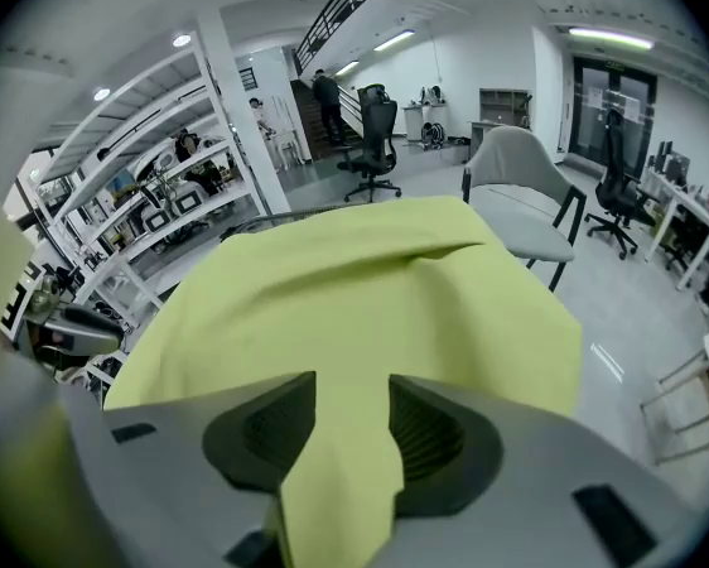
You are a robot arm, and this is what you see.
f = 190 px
### Determine whether the spot at column 193, row 174 or the spot at column 355, row 266 is closer to the camera.
spot at column 355, row 266

### Of the tablecloth at column 351, row 292 and the spot at column 478, row 312, which is a longer way from the camera?
tablecloth at column 351, row 292

### Next: the spot at column 256, row 126 or the spot at column 429, row 158, which is closer to the camera?
spot at column 256, row 126

### is the camera less than 6 m away from the spot at column 458, row 155
Return a boolean.
true

### Calculate the distance from the spot at column 256, row 126 to the tablecloth at column 351, row 292. (Unit: metres) Digits only.
2.10

### Depth reading at the spot at column 437, row 163 (metres)? Digits only.
2.57

### How far is the spot at column 478, row 312 away from the spot at column 458, row 155 (metres)? Digits only.
3.68

